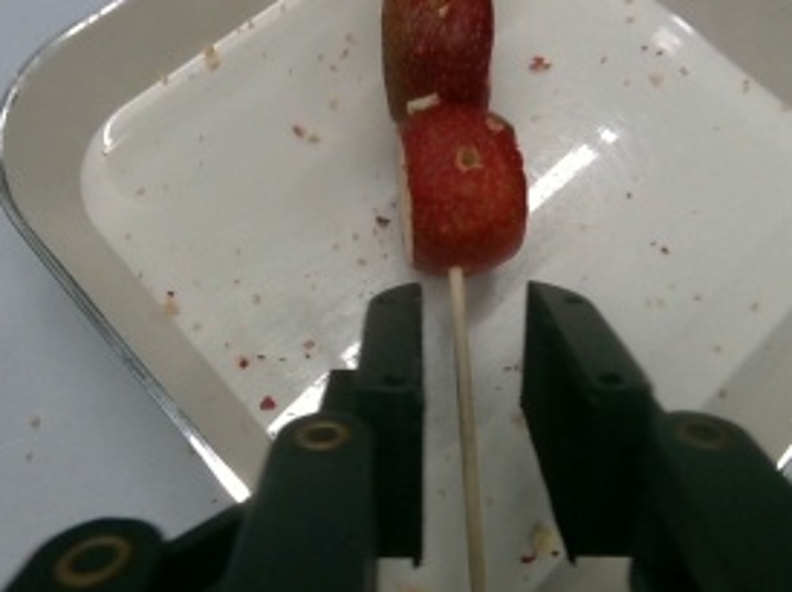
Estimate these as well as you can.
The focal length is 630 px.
Question: The fruit at 461,168: how wide? Tell me briefly.
Answer: Roughly 1.8 centimetres.

Question: Okay, the tray versus the fruit at 461,168: which one's closer to the camera? Answer in a sentence.
Answer: I'd say the fruit.

